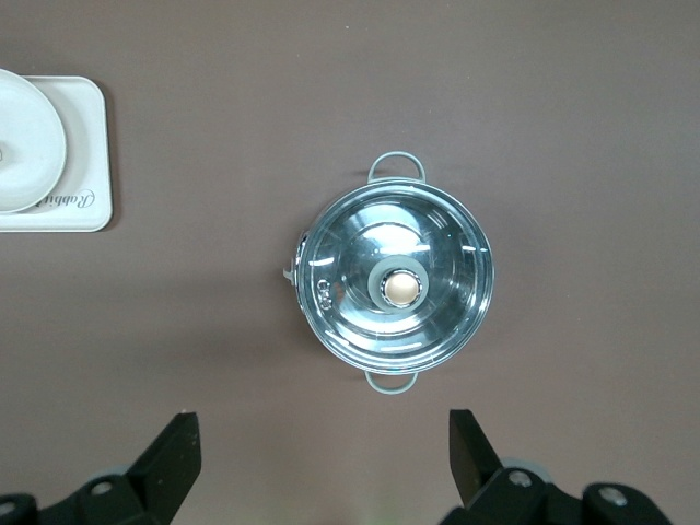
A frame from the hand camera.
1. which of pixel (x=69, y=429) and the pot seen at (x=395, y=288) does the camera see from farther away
pixel (x=69, y=429)
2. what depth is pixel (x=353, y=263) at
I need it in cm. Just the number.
61.2
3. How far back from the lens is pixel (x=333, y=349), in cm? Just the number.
52.9
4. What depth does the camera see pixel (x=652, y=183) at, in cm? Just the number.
64.4
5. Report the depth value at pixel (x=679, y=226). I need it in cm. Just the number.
65.3
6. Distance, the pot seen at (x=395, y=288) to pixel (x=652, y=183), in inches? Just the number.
18.7
